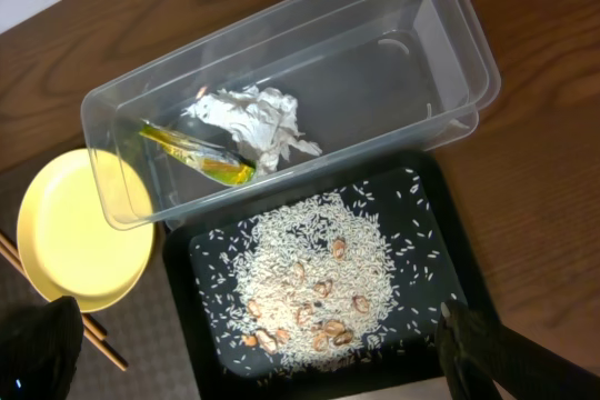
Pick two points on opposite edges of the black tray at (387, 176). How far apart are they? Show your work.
Real size: about 28.5 cm
Edges: (184, 333), (469, 249)
Apparent size = sqrt((469 - 184)^2 + (333 - 249)^2) = 297 px
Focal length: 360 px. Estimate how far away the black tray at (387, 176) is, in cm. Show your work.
Distance = focal length * real size / apparent size = 360 * 28.5 / 297 = 34.5 cm
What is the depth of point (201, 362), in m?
0.367
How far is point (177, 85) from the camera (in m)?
0.351
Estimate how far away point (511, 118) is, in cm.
32.5
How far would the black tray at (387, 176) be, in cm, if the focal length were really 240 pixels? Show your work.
Distance = focal length * real size / apparent size = 240 * 28.5 / 297 = 23.0 cm
